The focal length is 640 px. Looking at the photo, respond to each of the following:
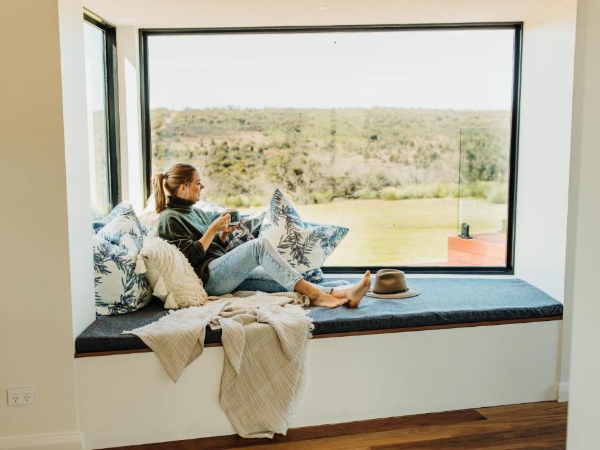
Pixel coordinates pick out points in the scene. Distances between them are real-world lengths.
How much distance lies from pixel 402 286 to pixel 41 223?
1.91 metres

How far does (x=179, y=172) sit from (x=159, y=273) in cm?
65

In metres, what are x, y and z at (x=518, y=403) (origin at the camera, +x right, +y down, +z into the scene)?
(1.13, 0.93, 3.32)

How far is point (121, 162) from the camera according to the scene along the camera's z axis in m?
4.00

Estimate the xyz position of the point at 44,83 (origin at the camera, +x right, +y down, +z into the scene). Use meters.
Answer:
(-1.04, -0.58, 2.58)

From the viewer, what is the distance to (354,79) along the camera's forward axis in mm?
4157

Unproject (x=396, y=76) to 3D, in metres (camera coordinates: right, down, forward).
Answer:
(0.63, -0.97, 4.16)

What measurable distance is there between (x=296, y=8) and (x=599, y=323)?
8.47 ft

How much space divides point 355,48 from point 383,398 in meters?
2.24

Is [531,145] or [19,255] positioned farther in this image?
[531,145]

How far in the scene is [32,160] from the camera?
8.56 feet

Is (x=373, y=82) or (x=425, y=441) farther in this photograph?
(x=373, y=82)

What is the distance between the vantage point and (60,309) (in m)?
2.69

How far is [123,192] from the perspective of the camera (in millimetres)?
3991

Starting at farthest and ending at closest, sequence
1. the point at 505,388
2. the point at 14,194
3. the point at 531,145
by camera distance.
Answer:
the point at 531,145 > the point at 505,388 > the point at 14,194

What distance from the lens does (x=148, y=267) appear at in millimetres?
3229

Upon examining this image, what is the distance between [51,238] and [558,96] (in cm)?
275

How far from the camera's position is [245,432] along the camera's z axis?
9.49 feet

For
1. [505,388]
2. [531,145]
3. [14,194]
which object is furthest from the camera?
[531,145]

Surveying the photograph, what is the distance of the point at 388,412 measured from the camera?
10.4 ft

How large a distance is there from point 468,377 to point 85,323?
1893 millimetres

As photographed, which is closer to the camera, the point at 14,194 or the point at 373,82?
the point at 14,194

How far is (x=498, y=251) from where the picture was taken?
4.25 m
